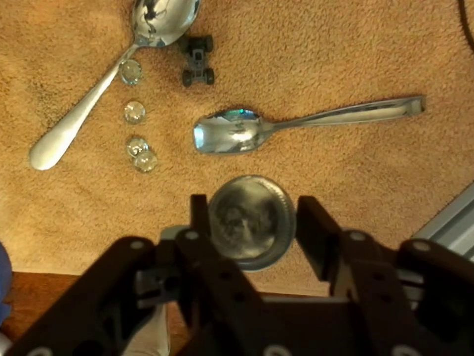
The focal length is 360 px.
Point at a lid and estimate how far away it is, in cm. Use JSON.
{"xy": [251, 222], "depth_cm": 18.1}
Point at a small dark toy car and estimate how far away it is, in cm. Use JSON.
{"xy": [198, 60], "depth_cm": 28.2}
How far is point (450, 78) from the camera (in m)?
0.314
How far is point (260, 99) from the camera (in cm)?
30.6
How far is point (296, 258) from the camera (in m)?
0.348
